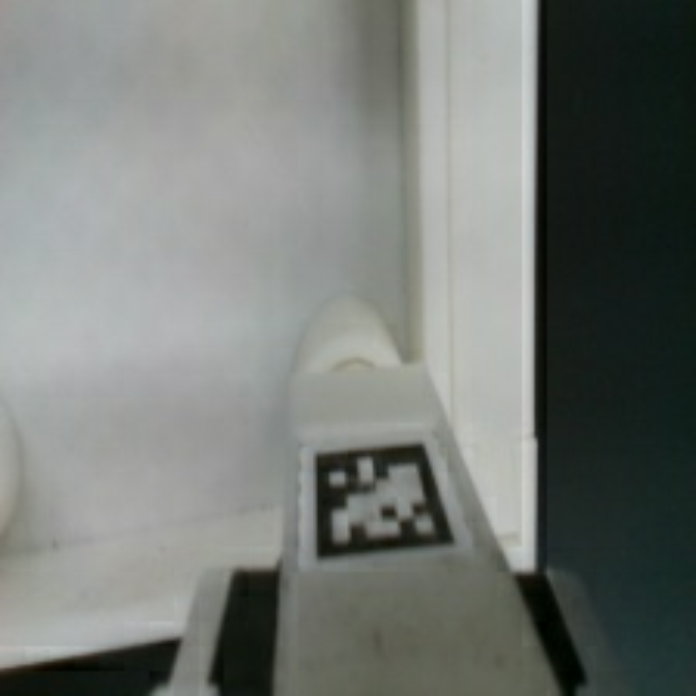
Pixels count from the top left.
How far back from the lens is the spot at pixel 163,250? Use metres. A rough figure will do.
0.14

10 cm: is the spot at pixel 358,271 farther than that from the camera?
yes

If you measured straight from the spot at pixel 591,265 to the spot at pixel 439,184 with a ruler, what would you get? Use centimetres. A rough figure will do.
6

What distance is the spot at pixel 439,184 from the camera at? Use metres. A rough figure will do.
0.11

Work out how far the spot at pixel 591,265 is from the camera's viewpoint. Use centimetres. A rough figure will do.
15

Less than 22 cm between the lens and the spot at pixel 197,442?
yes

